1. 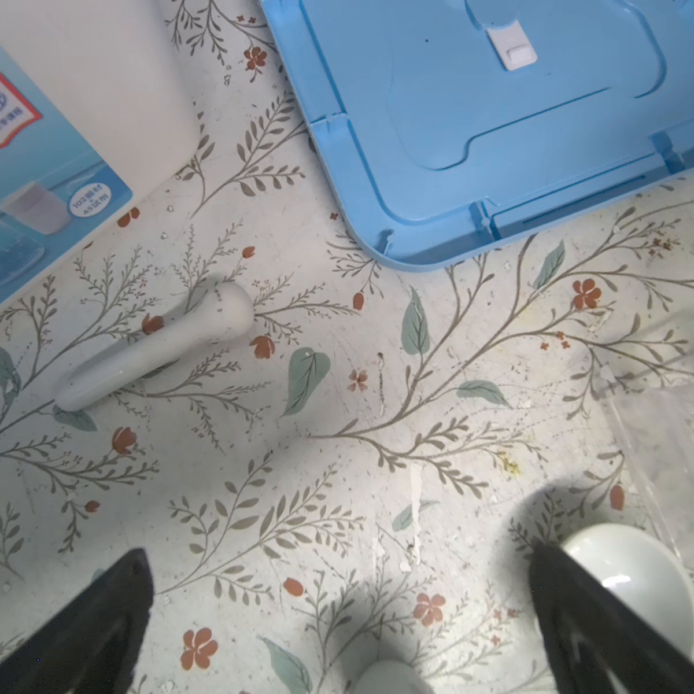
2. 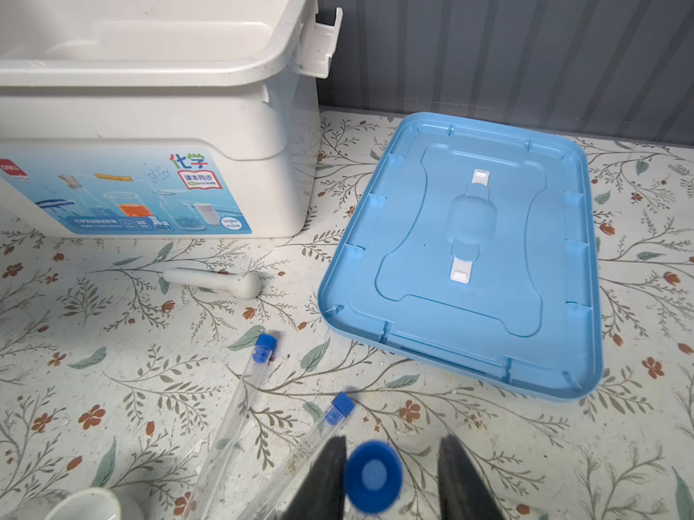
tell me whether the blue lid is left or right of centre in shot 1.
Right
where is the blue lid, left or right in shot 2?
Right
